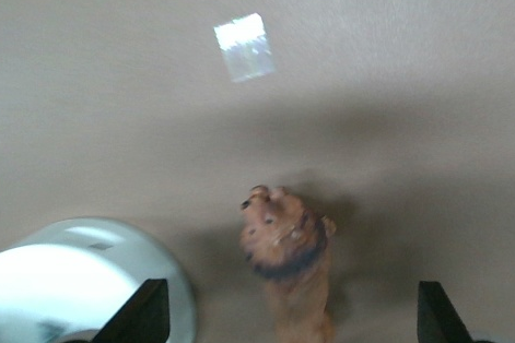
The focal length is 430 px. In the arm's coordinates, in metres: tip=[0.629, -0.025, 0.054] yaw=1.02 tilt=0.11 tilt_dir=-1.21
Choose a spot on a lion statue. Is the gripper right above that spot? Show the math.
Lion statue: pixel (292, 284)
Where the gripper would land: (295, 287)
Offset right in the picture ~ -0.002 m
Offset up in the picture ~ 0.001 m
Picture right, in the arm's axes = (cos(yaw), sin(yaw)) = (cos(1.02), sin(1.02)) = (0.523, 0.852)
Picture up, in the arm's axes = (-sin(yaw), cos(yaw)) = (-0.852, 0.523)
Move = offset right * picture right + offset up * picture up = -0.002 * (0.523, 0.852) + 0.001 * (-0.852, 0.523) = (-0.002, -0.001) m
New position = tip + move = (0.629, -0.025) + (-0.002, -0.001) = (0.627, -0.026) m
Length of the move = sqrt((-0.002)**2 + (-0.001)**2) = 0.002 m
Lined up (within 0.02 m)? 0.002 < 0.02, so yes
